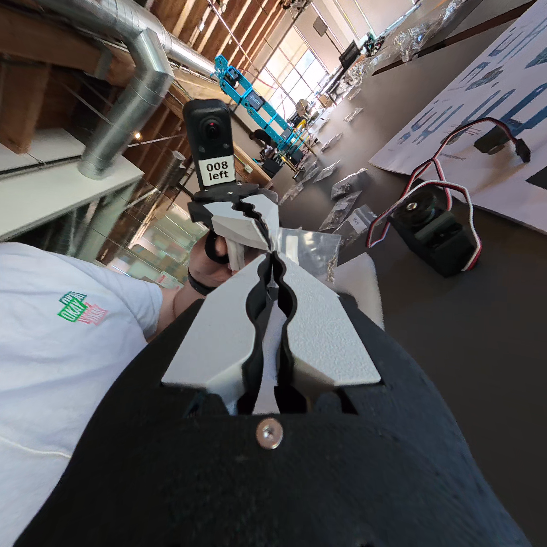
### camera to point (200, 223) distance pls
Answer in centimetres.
446.8 centimetres from the camera.

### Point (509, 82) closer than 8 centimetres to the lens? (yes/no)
No

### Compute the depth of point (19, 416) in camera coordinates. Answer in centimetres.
Close to 20.0 centimetres.

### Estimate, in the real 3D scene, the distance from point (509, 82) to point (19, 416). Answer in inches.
Estimated: 19.4 inches.

